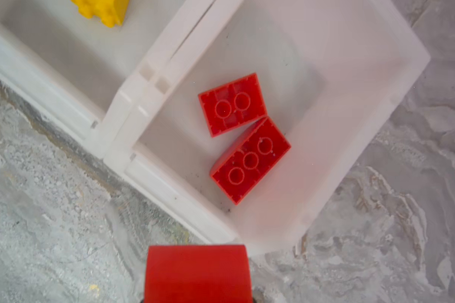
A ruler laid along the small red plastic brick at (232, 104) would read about 47 millimetres.
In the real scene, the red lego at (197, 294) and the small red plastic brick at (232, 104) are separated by 146 millimetres, point to point.
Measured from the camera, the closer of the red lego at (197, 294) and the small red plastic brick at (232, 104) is the red lego.
